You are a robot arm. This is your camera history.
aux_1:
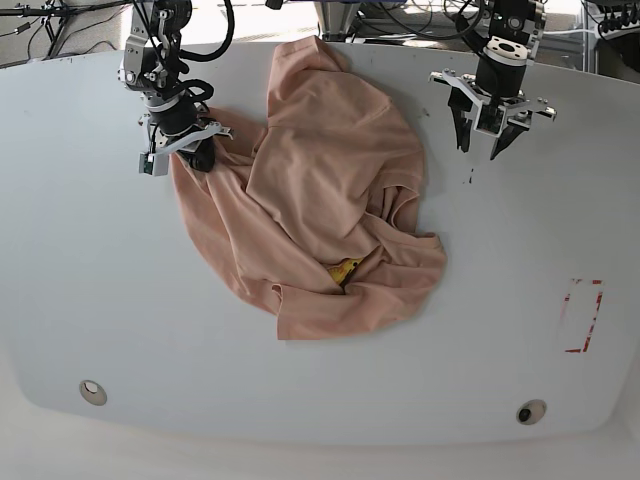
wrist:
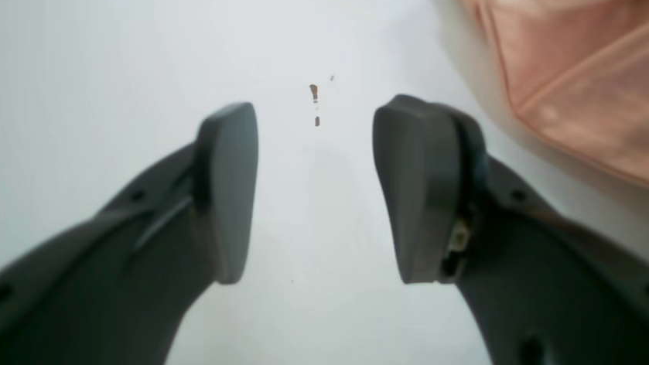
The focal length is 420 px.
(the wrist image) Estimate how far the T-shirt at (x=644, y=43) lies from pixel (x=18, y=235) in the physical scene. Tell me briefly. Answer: About 31.7 centimeters.
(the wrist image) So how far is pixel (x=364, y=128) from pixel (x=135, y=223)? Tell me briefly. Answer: Estimated: 13.5 centimeters.
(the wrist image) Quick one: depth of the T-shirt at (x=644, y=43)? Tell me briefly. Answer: About 13.8 centimeters.
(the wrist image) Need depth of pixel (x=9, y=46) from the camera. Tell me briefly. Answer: Depth: 29.9 centimeters.
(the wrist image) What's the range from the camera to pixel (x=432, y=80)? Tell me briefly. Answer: About 19.0 centimeters.
